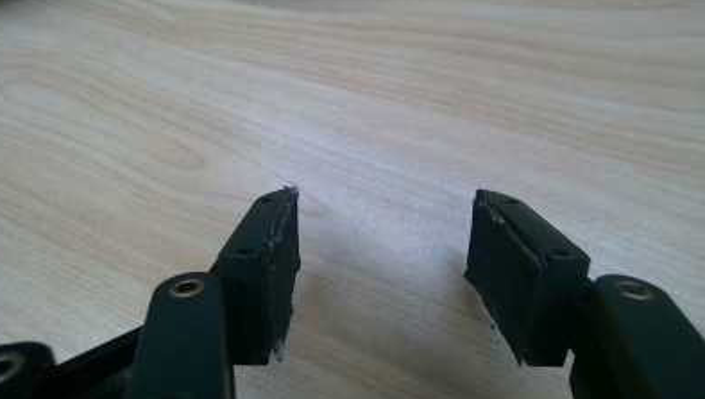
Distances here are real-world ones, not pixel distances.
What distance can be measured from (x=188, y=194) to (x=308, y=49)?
7.5 cm

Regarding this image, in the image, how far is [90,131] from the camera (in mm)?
147

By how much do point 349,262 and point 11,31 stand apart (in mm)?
193

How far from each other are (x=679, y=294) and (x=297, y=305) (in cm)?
10.5

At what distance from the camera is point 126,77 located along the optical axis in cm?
15.9

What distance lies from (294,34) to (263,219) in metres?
0.109

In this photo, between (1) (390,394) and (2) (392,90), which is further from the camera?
(2) (392,90)

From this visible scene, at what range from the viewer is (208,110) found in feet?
0.484

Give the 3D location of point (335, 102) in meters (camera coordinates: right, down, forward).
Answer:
(-0.006, -0.036, 0.144)

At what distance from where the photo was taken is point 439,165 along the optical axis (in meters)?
0.129

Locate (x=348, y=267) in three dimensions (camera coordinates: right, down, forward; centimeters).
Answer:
(-0.1, 2.0, 11.5)

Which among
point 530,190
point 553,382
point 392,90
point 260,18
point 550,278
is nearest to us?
point 550,278

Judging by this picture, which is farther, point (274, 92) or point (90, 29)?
point (90, 29)

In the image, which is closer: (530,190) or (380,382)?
(380,382)

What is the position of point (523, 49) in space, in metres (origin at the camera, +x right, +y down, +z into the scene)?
(0.066, -0.058, 0.150)

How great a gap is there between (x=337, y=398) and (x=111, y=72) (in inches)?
6.08

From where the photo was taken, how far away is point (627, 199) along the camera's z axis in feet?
0.387

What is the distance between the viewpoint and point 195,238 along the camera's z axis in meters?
0.123

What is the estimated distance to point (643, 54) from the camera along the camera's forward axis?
0.144m

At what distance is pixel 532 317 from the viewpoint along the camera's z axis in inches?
2.78

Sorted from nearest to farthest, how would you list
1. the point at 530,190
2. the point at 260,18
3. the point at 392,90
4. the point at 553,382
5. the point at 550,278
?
the point at 550,278 < the point at 553,382 < the point at 530,190 < the point at 392,90 < the point at 260,18

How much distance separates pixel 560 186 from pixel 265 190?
0.094m

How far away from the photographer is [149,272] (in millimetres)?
119
